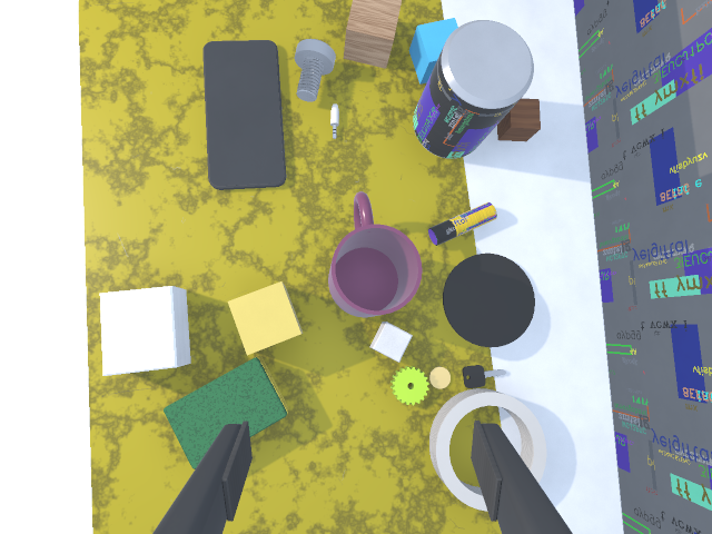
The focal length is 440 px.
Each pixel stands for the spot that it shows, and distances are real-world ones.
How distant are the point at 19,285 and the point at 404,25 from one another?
0.444 meters

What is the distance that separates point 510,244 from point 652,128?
19.29 inches

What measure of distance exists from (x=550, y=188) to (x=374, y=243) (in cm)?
19.7

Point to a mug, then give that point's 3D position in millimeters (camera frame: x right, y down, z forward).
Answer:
[373, 266], at (16, -1, 417)

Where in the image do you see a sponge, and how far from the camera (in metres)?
[226,405], 0.365 metres

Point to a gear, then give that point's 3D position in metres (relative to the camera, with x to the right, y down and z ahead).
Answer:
(416, 385), at (0.055, 0.107, 0.399)

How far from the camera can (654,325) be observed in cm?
72.6

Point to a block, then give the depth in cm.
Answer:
(144,329), 35.5 cm

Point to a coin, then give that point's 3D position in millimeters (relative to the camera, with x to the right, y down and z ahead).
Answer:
(439, 377), at (78, 103, 410)

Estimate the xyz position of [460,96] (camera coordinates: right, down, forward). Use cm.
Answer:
(7.9, -13.0, 33.7)

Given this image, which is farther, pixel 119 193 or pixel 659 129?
pixel 659 129

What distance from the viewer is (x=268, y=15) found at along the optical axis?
1.465 feet

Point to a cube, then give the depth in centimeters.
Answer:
(265, 317), 36.0 centimeters

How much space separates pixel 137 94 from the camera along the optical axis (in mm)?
424

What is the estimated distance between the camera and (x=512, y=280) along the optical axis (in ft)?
1.401

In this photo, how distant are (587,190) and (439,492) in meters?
0.328

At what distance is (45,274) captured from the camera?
394 mm

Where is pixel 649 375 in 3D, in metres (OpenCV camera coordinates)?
(0.491, 0.182, 0.740)

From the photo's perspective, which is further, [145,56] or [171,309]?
[145,56]

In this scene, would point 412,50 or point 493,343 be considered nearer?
point 493,343

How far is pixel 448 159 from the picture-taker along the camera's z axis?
442 millimetres

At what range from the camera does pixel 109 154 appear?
0.413 metres

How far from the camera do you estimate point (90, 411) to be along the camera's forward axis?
0.382 m
